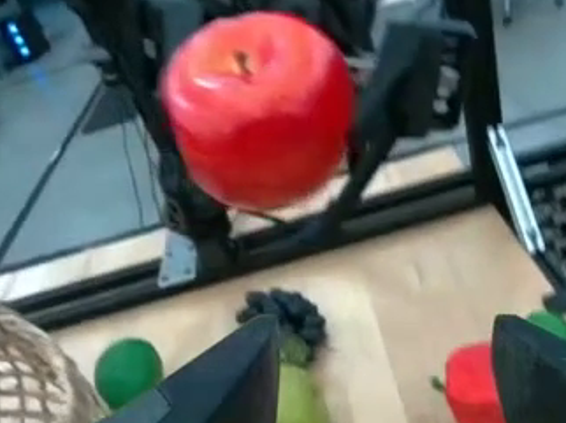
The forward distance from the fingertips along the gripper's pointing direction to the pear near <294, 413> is 30.1 centimetres.
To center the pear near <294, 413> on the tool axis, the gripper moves 4.8 centimetres to the left and 23.5 centimetres down.
